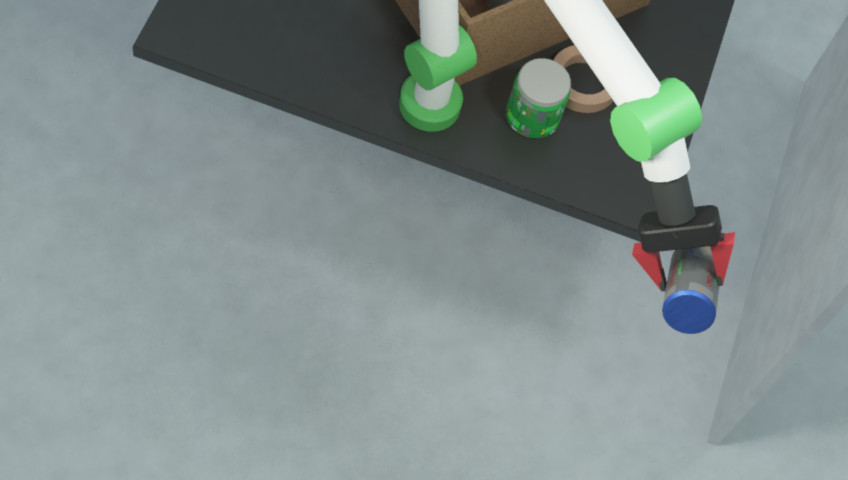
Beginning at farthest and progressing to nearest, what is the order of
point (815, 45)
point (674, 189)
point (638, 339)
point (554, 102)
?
point (815, 45) > point (638, 339) > point (554, 102) > point (674, 189)

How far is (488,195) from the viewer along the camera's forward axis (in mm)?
2900

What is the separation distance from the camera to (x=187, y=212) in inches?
110.44

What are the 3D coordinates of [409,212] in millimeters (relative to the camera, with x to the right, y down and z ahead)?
(-29, -55, 2862)

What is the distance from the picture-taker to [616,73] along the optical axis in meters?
1.69

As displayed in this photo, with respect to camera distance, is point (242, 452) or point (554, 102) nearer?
point (554, 102)

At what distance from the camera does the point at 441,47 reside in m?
2.06

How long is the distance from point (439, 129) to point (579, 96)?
230 mm

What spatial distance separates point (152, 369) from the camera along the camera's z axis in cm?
265.1

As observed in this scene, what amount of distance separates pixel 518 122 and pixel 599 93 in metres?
0.15

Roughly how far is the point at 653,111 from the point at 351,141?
1318 mm

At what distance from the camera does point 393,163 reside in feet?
9.54

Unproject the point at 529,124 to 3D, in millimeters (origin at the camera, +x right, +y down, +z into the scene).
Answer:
(162, -177, 2192)

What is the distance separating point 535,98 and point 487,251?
74.2 cm

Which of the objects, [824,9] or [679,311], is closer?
[679,311]

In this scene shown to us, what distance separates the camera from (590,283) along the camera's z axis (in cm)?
283.6

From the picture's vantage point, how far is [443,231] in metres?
2.85

